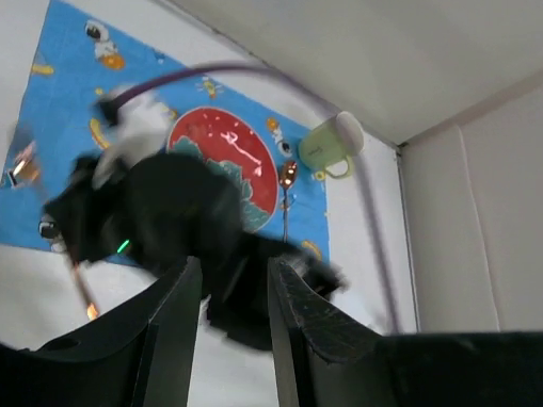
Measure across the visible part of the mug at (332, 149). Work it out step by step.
Real span ≈ 12.1 cm
Endpoints: (313, 169), (359, 123)
Span in the image = √((359 - 313)² + (169 - 123)²) = 65 px
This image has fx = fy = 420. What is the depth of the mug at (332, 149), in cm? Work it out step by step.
Depth = focal length · real span / span in the image = 420 · 12.1 / 65 = 78.2 cm
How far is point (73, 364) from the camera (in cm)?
4.6
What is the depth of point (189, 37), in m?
0.727
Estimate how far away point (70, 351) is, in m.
0.065
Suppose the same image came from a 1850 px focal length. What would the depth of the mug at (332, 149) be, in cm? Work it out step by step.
Depth = focal length · real span / span in the image = 1850 · 12.1 / 65 = 344.4 cm
